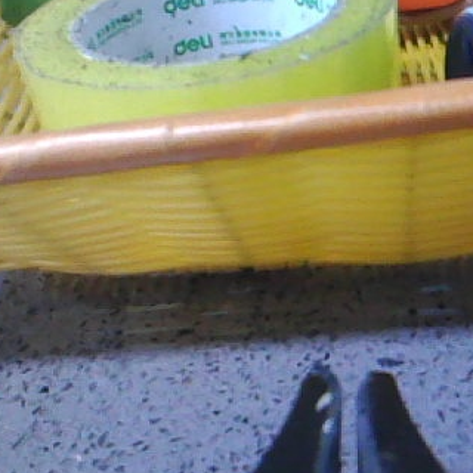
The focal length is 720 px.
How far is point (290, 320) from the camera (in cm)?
18.9
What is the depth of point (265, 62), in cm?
17.7
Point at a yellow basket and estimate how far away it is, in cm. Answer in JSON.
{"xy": [349, 185], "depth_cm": 15.1}
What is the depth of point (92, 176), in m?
0.14
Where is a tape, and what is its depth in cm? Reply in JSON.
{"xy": [209, 30], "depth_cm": 25.6}
